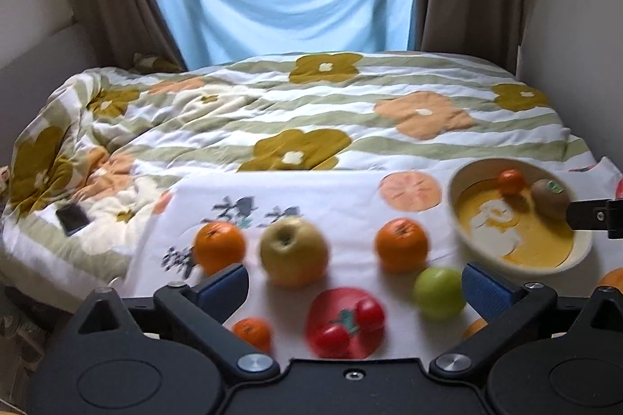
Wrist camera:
estimated width of the cherry tomato at pixel 369,311	3 centimetres.
